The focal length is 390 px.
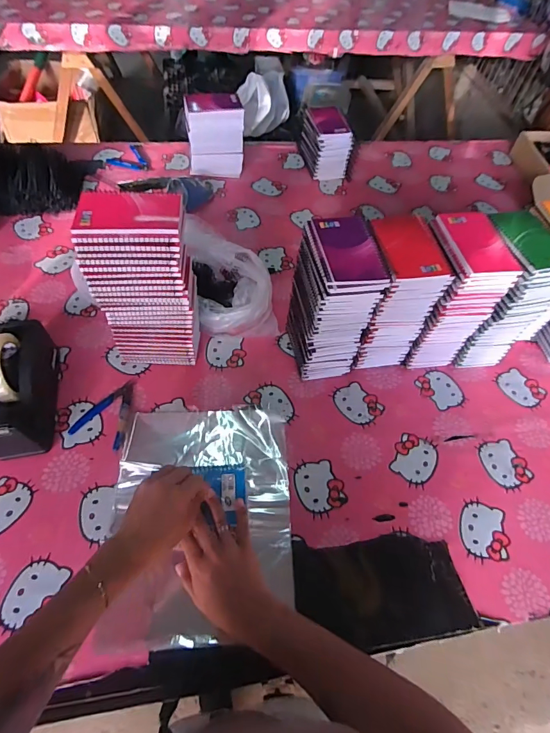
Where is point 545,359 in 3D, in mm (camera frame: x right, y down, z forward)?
(545, -14, 791)

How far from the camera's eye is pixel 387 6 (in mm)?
2054

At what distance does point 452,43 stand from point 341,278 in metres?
2.151

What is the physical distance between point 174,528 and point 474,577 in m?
0.436

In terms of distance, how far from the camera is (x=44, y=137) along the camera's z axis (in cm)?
212.9

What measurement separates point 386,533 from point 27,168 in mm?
1090

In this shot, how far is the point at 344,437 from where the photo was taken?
673mm

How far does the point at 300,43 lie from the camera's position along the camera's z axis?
1.809 metres

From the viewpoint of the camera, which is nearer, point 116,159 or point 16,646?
point 16,646

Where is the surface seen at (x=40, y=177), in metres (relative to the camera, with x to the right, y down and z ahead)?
(-0.551, -0.444, 0.921)

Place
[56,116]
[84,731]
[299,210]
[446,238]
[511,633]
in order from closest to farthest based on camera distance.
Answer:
[446,238]
[299,210]
[84,731]
[511,633]
[56,116]

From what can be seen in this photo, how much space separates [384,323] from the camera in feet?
2.087

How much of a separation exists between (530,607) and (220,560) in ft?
1.457

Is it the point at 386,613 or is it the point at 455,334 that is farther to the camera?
the point at 455,334

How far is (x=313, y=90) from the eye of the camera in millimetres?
2302

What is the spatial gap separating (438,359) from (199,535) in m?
0.530

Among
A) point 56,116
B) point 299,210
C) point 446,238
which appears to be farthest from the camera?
point 56,116

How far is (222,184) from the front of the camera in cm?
105.0

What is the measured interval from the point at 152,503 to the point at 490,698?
1.460m

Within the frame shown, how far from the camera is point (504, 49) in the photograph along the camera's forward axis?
1971 millimetres

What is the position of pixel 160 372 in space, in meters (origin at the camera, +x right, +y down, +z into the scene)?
(-0.210, 0.011, 0.720)

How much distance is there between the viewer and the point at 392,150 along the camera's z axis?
3.934 feet

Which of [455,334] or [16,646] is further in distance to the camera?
[455,334]
